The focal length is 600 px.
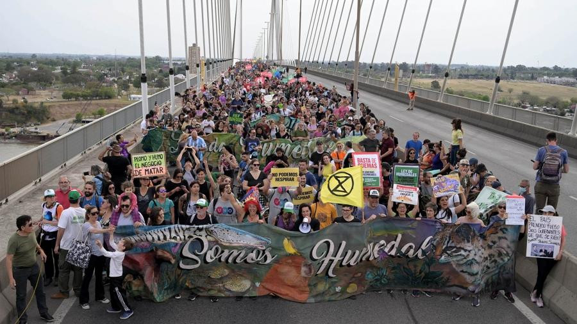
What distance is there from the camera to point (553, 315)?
787 centimetres

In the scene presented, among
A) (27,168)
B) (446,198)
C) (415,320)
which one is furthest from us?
(27,168)

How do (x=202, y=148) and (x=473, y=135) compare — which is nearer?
(x=202, y=148)

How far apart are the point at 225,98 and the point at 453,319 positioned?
2532 cm

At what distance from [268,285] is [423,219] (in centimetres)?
242

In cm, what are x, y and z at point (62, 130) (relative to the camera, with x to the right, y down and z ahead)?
(-1989, -274, 5269)

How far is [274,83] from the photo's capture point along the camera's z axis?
43594mm

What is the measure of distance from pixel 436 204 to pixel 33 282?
636cm

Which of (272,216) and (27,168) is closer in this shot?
(272,216)

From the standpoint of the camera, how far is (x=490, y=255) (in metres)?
8.62

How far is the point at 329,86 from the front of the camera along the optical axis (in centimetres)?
6300

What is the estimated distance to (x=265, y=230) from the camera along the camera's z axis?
333 inches

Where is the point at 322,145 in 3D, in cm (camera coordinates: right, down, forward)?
(80, -39, 1420)

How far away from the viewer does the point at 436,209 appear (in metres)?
9.66

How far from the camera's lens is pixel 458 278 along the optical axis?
8.65 meters

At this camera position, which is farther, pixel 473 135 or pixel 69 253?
pixel 473 135

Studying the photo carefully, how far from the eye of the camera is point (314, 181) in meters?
11.2

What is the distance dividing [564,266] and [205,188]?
6.05m

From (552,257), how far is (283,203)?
14.0ft

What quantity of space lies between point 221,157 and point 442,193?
223 inches

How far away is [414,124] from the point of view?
106 feet

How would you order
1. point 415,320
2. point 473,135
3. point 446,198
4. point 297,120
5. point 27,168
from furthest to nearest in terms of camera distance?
1. point 473,135
2. point 297,120
3. point 27,168
4. point 446,198
5. point 415,320

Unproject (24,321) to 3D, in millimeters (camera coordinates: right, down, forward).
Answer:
(-3268, 1974, 7418)
